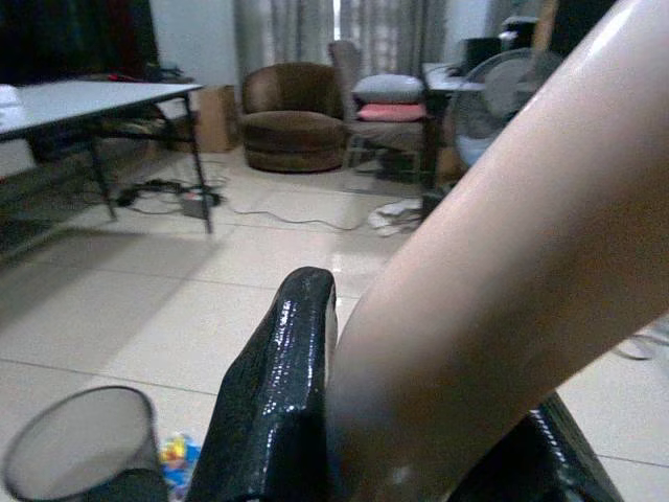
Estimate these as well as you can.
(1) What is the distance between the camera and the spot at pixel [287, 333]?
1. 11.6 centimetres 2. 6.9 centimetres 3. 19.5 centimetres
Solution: 2.
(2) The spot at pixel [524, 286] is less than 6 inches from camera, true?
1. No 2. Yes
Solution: 2.
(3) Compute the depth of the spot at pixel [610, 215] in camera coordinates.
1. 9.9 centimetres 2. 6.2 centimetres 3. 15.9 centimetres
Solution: 2.
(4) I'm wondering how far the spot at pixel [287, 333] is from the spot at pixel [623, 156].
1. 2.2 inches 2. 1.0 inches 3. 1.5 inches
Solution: 1.
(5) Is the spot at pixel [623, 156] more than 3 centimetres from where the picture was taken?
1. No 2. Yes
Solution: 2.
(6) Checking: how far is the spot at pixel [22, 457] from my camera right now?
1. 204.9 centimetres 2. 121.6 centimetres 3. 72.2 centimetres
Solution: 3.
